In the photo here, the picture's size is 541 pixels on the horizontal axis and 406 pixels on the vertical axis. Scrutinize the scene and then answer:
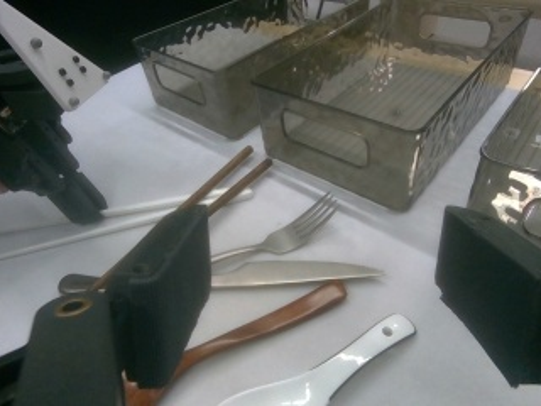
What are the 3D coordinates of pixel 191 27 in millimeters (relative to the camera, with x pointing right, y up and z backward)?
(-97, 217, -459)

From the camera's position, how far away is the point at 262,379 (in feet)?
0.687

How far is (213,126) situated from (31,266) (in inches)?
8.19

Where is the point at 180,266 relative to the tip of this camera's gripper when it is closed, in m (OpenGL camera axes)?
(-0.033, -0.006, 0.036)

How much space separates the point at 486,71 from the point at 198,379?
32.3cm

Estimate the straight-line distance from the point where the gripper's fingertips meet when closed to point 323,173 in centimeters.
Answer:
21.0

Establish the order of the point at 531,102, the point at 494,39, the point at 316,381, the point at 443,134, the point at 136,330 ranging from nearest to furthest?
the point at 136,330 → the point at 316,381 → the point at 443,134 → the point at 531,102 → the point at 494,39

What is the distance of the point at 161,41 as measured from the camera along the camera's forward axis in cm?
43.5

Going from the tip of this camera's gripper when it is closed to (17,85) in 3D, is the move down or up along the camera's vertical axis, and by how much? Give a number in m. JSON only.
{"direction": "up", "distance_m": 0.079}

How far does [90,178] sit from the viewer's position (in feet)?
1.227

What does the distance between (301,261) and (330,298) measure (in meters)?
0.038

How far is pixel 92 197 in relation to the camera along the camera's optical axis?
12.65 inches

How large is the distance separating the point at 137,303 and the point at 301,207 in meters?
0.244

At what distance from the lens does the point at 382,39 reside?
44.7 centimetres

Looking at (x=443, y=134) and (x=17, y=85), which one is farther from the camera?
(x=443, y=134)

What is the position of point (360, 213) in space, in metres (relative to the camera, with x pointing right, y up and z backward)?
(0.072, -0.009, -0.290)

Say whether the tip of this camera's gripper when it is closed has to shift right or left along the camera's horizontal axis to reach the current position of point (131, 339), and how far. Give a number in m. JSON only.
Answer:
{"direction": "left", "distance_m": 0.040}

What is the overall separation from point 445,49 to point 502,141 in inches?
8.60

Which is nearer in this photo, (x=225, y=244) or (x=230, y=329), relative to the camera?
(x=230, y=329)

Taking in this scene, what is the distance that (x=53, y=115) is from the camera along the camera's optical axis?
0.818 ft

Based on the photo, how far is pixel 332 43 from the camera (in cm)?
37.6

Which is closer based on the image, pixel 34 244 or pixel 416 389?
pixel 416 389

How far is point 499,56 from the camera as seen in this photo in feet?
1.034

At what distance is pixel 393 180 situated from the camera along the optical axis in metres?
0.268

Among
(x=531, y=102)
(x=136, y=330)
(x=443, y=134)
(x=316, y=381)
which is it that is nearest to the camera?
(x=136, y=330)

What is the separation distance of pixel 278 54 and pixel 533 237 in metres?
0.281

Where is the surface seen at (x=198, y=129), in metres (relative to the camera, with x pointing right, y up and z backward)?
(-0.079, 0.082, -0.414)
